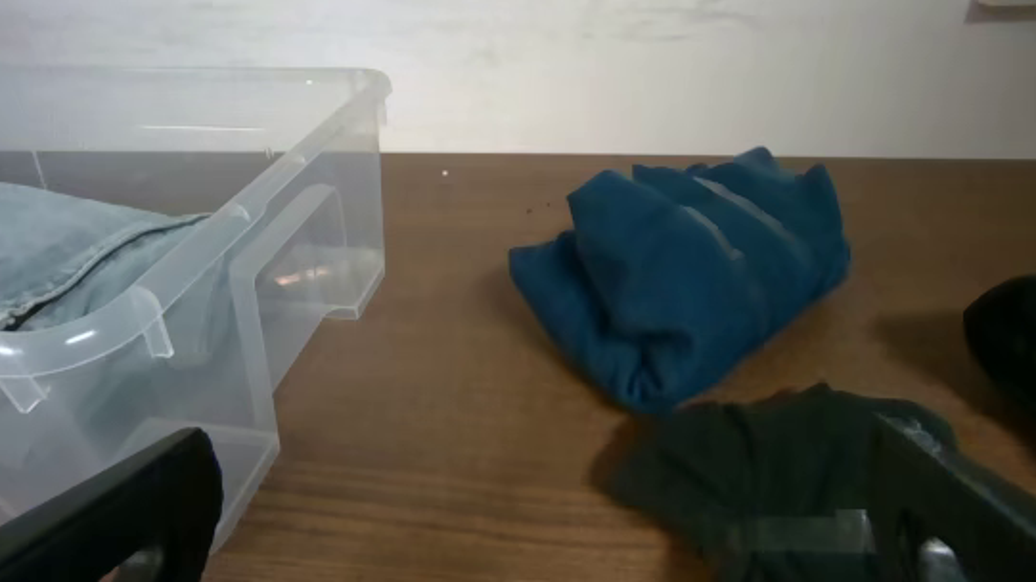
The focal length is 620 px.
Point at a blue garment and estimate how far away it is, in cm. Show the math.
Position in the image: (703, 247)
Endpoints: (627, 178), (760, 343)
Span in pixels = sqrt((760 - 627)**2 + (343 - 178)**2) = 212 px
Real span ~ 11.2 cm
Distance from the camera = focal length * real span / span in pixels = 620 * 11.2 / 212 = 32.8 cm
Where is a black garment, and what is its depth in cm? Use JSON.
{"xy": [738, 464], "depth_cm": 25.6}
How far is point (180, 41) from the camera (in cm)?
60.1
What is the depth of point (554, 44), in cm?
56.8
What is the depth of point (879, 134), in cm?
58.0
